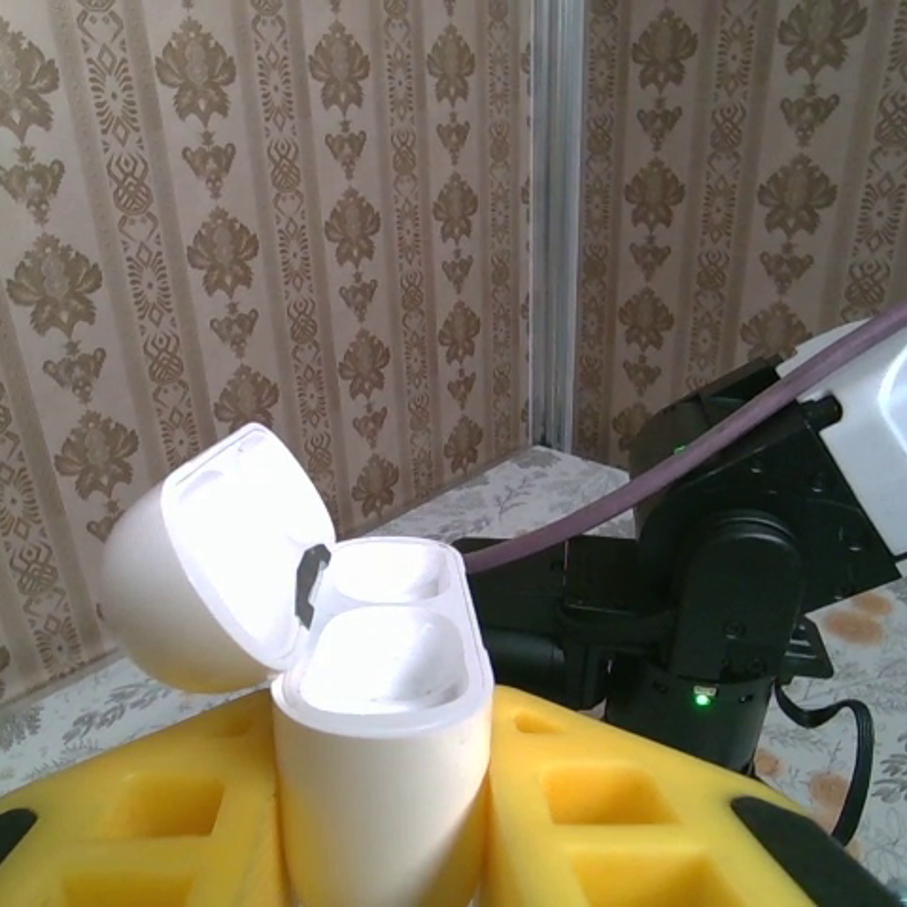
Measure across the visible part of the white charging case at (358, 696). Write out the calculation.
Real size ≈ 4.9 cm
Endpoints: (191, 461), (479, 866)
Size in pixels = √((479 − 191)² + (866 − 461)²) = 497 px
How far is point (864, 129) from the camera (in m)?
0.615
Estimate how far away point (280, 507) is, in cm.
9.5
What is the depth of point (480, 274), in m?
0.830
